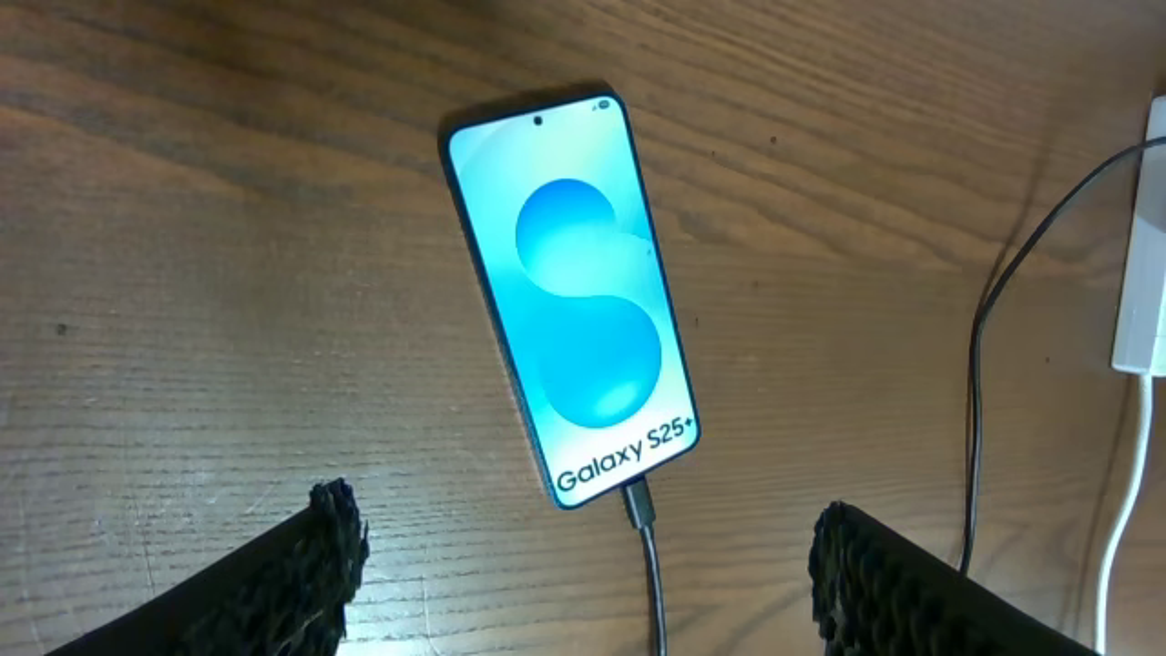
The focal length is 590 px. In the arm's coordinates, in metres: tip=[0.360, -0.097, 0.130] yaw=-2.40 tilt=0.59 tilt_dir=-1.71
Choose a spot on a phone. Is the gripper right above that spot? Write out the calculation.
Phone: at (540, 161)
Spot straight below the gripper: (410, 387)
Error right in the image ≈ 0.046 m
Error up in the image ≈ 0.084 m
Image right, in the arm's axes = (cos(yaw), sin(yaw)) = (cos(-2.40), sin(-2.40)) = (-0.737, -0.675)
Image up, in the arm's axes = (-sin(yaw), cos(yaw)) = (0.675, -0.737)
Move = error right × image right + error up × image up = 0.046 × (-0.737, -0.675) + 0.084 × (0.675, -0.737) = (0.023, -0.093) m
Target = tip + move = (0.360, -0.097) + (0.023, -0.093) = (0.383, -0.190) m
Length of the move = √(0.023² + (-0.093)²) = 0.096 m
Lined up (within 0.02 m)? 0.096 ≥ 0.02, so no
